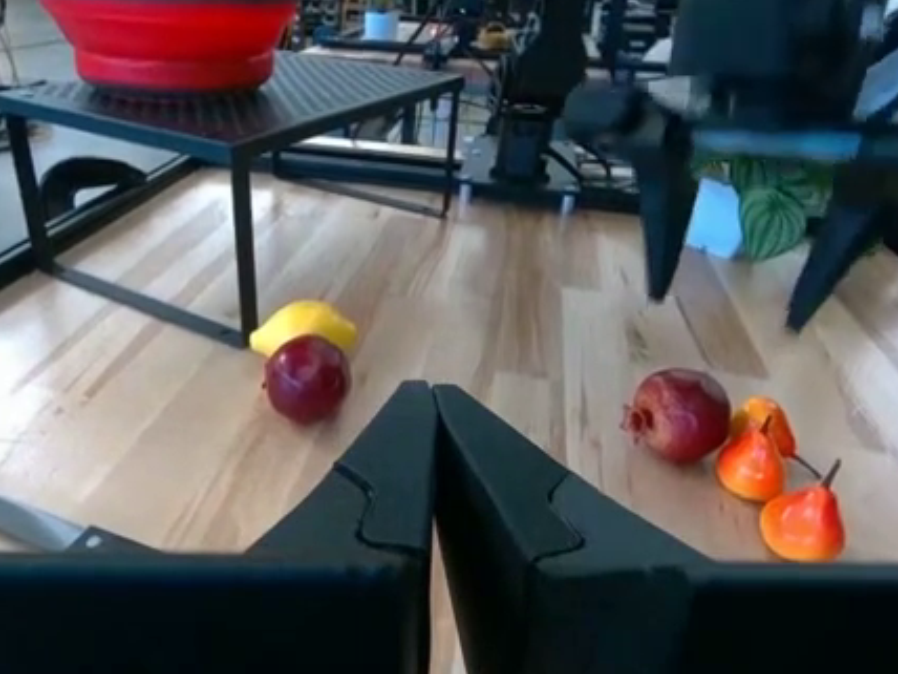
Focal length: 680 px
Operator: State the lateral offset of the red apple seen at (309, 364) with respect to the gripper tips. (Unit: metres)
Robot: left by 0.042 m
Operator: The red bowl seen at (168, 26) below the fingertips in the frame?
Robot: nope
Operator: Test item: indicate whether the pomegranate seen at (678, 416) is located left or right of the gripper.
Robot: right
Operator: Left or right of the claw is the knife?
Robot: left
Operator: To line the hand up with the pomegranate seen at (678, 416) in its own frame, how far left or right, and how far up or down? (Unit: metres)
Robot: right by 0.150 m and down by 0.117 m
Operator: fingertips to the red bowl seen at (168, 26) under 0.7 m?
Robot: yep
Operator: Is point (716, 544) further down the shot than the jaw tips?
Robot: yep
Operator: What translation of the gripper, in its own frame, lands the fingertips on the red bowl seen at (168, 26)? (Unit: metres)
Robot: left by 0.135 m, up by 0.076 m and forward by 0.359 m
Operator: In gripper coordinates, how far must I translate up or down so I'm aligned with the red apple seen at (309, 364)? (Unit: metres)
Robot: down by 0.099 m
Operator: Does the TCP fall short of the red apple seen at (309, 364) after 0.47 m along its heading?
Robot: nope
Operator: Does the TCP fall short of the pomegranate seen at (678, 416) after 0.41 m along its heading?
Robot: nope
